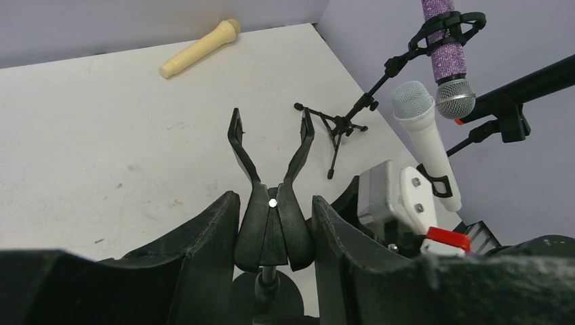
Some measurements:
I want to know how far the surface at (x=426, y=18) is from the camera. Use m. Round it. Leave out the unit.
0.42
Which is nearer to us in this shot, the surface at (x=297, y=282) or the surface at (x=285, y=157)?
surface at (x=297, y=282)
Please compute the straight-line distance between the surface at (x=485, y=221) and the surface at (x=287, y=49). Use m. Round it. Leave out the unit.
0.69
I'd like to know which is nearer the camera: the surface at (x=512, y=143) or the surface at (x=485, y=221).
surface at (x=512, y=143)
